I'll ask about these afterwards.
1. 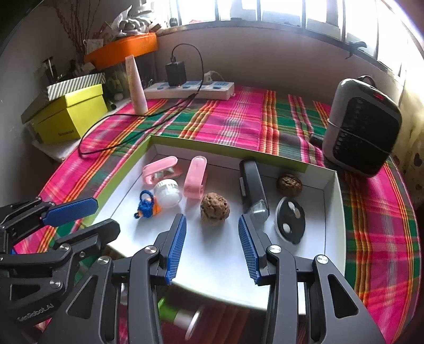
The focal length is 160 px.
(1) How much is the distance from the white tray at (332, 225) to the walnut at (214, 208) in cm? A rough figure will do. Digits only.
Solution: 12
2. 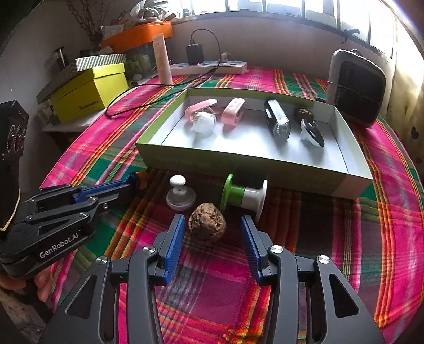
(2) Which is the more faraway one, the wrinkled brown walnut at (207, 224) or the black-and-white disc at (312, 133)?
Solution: black-and-white disc
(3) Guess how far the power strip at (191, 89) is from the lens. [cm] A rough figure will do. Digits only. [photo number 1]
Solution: 36
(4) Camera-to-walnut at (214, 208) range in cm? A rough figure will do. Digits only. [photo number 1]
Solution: 14
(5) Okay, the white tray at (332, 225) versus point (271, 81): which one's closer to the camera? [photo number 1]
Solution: white tray at (332, 225)
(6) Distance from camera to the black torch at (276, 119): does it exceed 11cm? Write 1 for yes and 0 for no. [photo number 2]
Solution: 1
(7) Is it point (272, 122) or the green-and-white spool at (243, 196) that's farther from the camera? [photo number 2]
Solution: point (272, 122)
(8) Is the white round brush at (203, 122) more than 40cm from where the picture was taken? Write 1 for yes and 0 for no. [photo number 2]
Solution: 0
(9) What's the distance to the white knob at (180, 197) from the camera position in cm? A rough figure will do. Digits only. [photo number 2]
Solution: 13
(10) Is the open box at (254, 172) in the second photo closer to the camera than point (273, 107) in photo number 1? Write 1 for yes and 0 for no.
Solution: 1
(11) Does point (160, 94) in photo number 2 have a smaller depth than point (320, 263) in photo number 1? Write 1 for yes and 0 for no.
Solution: 0
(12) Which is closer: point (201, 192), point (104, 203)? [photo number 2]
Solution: point (104, 203)
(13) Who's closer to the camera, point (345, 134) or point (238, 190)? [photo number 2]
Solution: point (238, 190)
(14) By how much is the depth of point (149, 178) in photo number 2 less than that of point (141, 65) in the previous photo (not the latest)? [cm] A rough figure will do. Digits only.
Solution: 28
